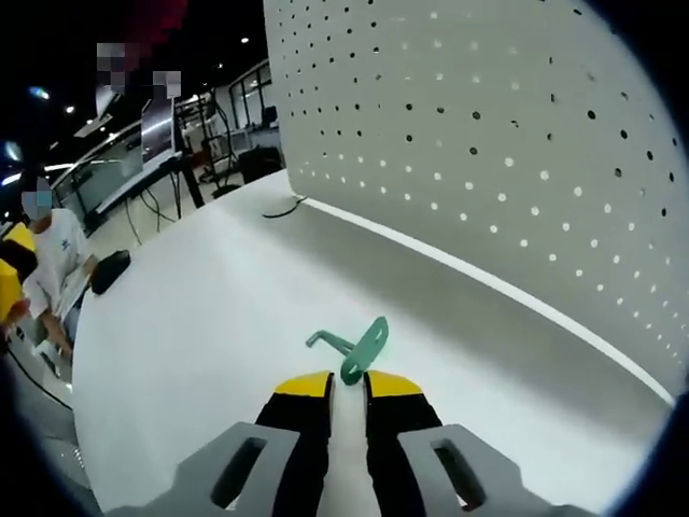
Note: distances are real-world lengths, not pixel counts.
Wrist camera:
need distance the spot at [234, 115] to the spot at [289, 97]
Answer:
6.144 m.
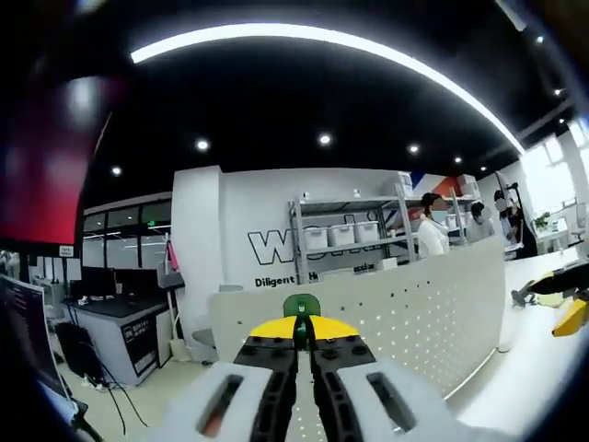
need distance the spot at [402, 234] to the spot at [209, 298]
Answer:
2.940 m.
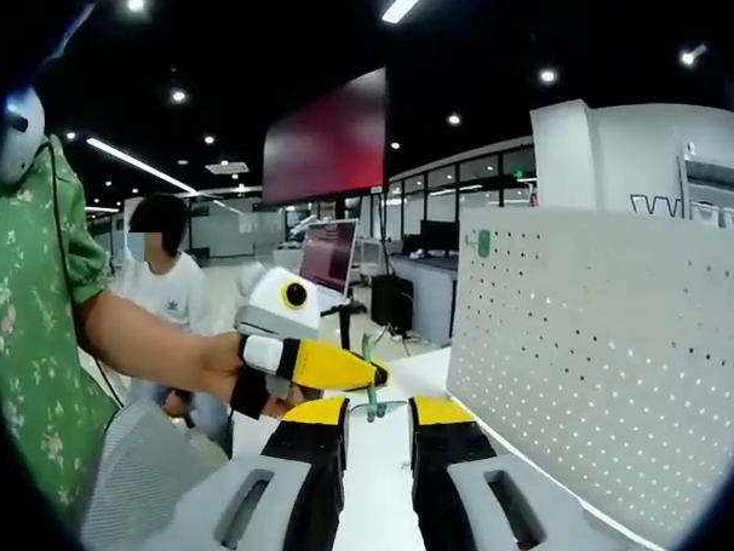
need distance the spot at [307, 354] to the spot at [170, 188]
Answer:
6.422 m.
